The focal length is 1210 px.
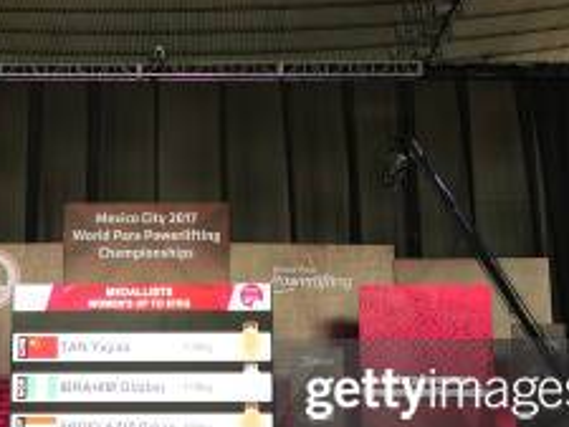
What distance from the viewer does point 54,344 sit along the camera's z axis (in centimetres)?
1465

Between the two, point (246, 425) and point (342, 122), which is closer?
point (246, 425)

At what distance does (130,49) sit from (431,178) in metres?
6.56

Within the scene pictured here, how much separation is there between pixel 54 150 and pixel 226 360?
18.6 feet

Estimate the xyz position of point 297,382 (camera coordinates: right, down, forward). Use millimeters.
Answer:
(162, 2300, 16499)

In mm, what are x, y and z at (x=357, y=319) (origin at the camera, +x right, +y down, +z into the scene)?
(1016, 1499, 17253)

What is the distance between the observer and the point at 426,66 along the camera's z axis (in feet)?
59.9

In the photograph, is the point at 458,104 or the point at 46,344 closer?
the point at 46,344

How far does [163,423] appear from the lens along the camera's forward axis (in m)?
14.6

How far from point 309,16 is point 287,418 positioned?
7327 mm

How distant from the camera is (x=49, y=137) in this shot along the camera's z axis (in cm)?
1880

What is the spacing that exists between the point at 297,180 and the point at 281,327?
2.97 metres

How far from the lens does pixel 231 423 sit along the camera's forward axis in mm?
14716

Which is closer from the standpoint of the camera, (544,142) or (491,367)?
(491,367)

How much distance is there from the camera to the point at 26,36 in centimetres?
2074

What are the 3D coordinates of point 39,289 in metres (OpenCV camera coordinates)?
(-3.07, 0.95, 14.94)

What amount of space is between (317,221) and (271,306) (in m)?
3.54

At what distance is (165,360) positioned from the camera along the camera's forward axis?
1471cm

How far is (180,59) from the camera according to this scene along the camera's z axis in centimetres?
2199

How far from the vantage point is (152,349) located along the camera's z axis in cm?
1471

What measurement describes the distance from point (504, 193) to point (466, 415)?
14.5 feet
